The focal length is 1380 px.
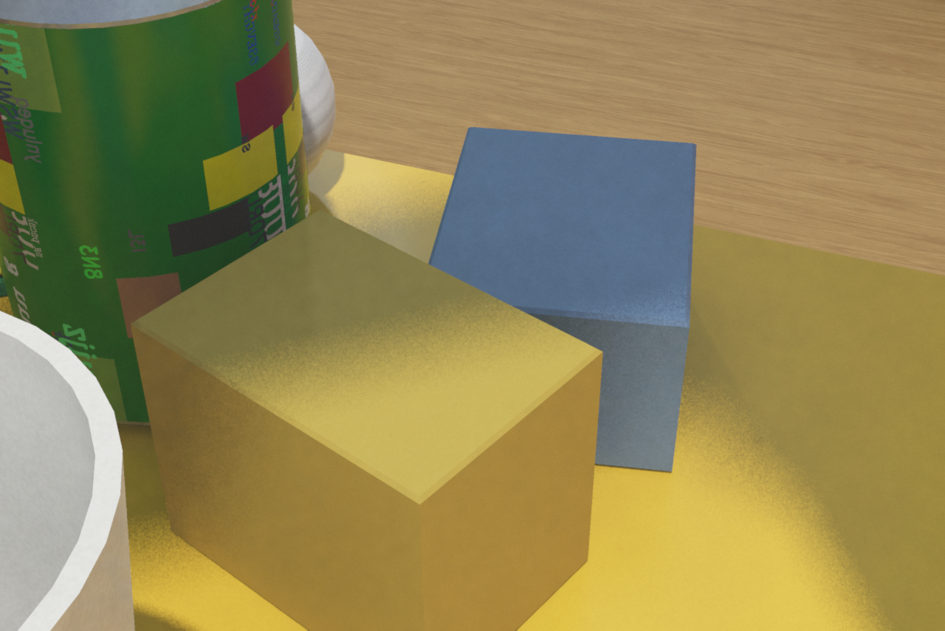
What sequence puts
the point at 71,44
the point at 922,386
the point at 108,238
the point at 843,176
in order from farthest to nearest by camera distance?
the point at 843,176
the point at 922,386
the point at 108,238
the point at 71,44

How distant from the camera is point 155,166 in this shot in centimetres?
28.1

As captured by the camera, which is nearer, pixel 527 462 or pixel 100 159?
pixel 527 462

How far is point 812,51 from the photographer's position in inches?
85.36

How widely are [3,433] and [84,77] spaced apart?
0.341 feet

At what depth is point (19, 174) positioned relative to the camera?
285 millimetres

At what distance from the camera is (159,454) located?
28.5 centimetres

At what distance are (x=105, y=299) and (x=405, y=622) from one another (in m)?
0.10

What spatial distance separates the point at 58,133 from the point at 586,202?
120mm

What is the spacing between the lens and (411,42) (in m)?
2.19

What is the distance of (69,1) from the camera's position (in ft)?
0.85

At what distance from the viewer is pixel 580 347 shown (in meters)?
0.26

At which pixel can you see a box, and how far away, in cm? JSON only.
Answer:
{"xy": [371, 435], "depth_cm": 23.9}

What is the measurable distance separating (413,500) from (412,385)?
2.8 centimetres

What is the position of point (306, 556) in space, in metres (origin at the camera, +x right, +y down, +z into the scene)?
(-0.032, 0.046, 0.263)

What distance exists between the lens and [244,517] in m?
0.27

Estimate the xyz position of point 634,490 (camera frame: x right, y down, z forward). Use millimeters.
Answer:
(36, 39, 310)

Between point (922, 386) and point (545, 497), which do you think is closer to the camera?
point (545, 497)
